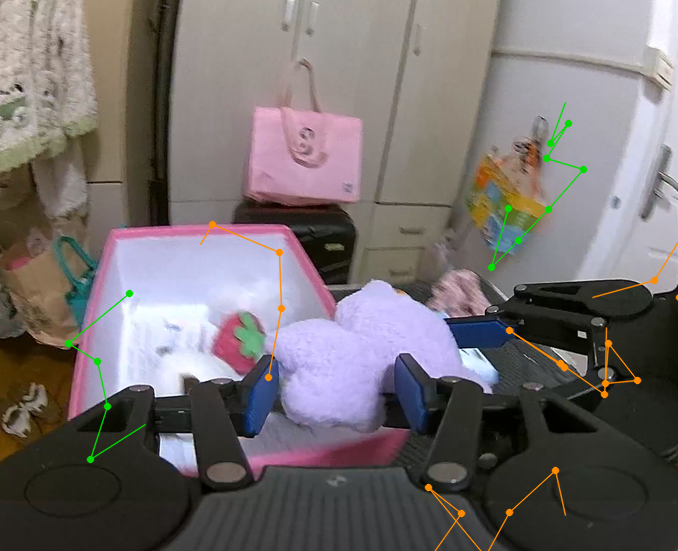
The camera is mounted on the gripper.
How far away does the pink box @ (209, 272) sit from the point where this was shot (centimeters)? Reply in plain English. 42.9cm.
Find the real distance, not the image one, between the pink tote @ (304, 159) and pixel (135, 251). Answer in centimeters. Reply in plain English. Somewhere around 72.9cm.
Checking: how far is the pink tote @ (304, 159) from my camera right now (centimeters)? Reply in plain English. I'd estimate 103.0cm.
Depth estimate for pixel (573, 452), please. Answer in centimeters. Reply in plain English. That's 5.8cm.
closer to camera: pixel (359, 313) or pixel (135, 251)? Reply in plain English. The closer one is pixel (359, 313).
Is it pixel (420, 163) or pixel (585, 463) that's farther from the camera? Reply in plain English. I think pixel (420, 163).
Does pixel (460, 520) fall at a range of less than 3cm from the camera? no
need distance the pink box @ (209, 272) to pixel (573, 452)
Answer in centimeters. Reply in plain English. Close to 42.3cm.
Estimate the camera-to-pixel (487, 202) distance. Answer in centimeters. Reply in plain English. Close to 110.4cm.
